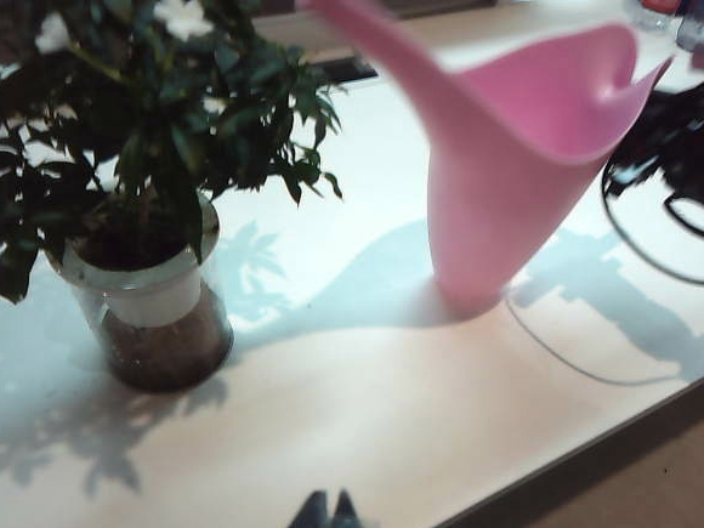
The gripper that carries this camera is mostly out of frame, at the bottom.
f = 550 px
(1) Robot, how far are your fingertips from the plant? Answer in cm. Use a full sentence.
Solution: From the end effector fingertips to the plant it is 17.6 cm.
